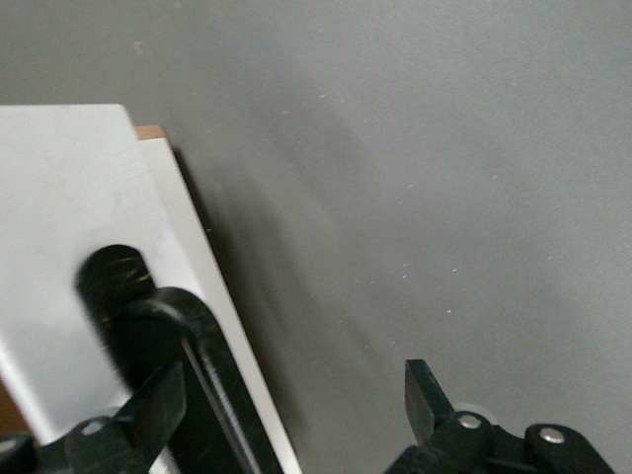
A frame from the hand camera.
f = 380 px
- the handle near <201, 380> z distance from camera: 14.4 centimeters
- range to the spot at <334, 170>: 26.7 centimeters
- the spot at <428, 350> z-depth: 28.8 centimeters
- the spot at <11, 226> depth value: 12.3 centimeters
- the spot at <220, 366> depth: 14.6 centimeters
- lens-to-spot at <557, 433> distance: 9.6 centimeters
